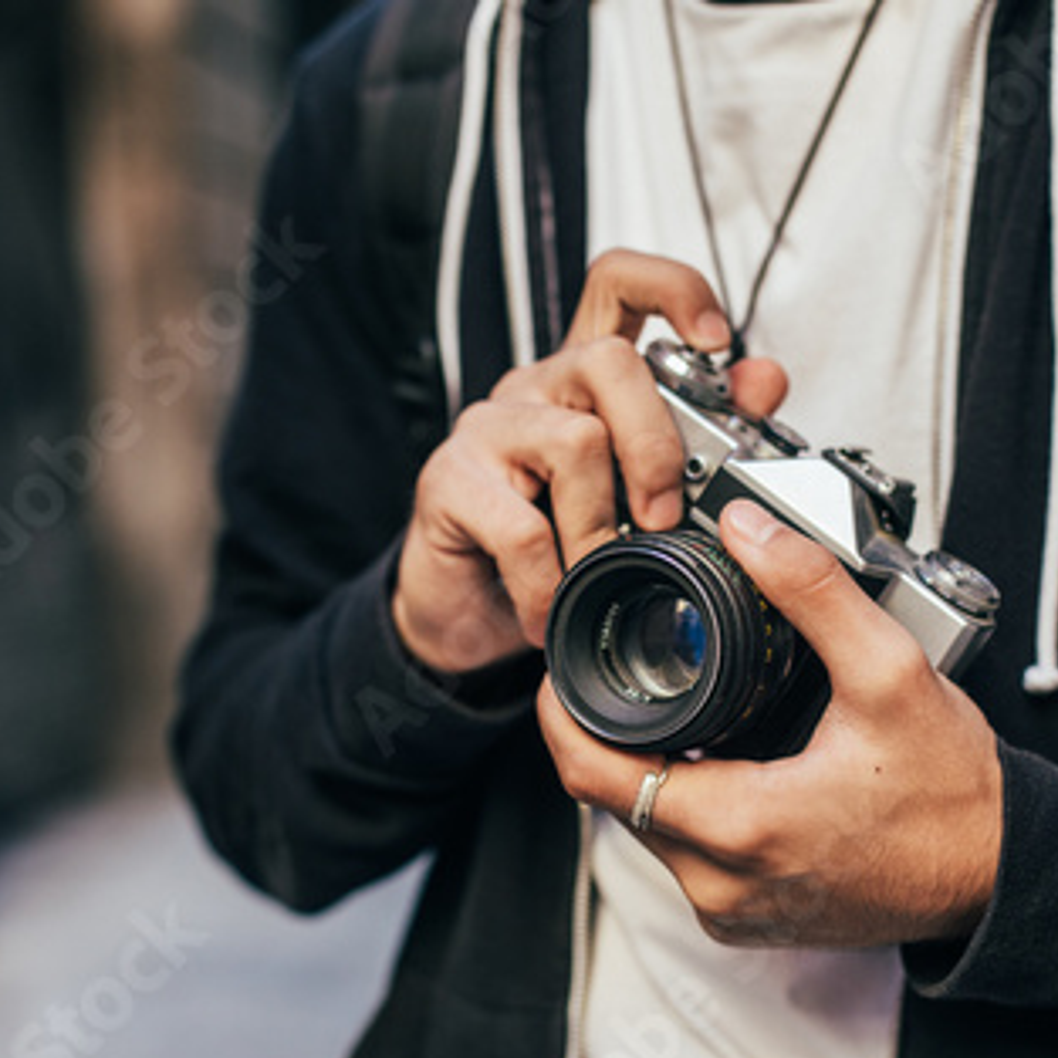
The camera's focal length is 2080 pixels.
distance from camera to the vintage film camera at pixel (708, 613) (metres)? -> 0.533
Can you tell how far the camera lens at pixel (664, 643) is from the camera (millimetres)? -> 571
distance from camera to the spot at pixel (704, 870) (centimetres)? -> 53.1
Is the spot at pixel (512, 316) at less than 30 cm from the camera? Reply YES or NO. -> NO
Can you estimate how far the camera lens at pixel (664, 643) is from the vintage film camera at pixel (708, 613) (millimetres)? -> 41
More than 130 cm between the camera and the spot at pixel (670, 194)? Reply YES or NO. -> NO
